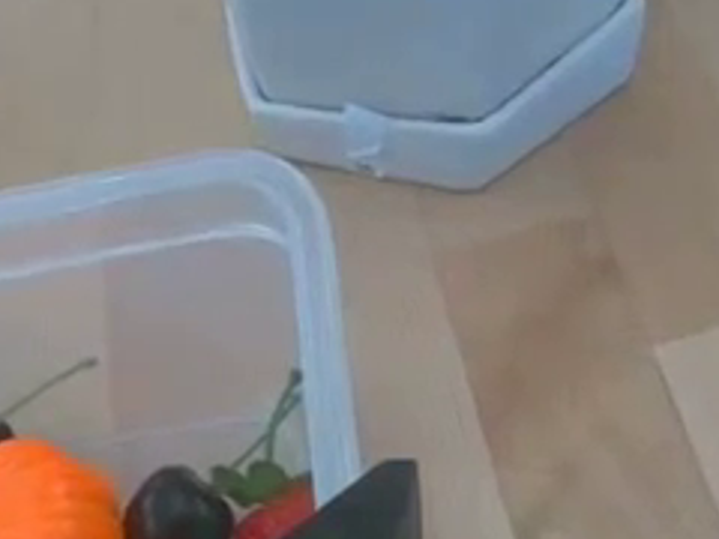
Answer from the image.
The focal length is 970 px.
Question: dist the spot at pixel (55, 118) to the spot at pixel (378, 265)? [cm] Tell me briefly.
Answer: About 12.8 cm apart.

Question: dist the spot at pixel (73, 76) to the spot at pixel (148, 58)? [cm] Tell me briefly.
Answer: About 2.5 cm apart.

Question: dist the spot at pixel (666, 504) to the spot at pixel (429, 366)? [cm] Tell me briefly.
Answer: About 6.9 cm apart.

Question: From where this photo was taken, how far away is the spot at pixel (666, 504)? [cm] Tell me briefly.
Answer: Looks like 21.6 cm.

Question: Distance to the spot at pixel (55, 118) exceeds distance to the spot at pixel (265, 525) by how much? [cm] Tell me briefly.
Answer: It's 12.4 cm farther away.

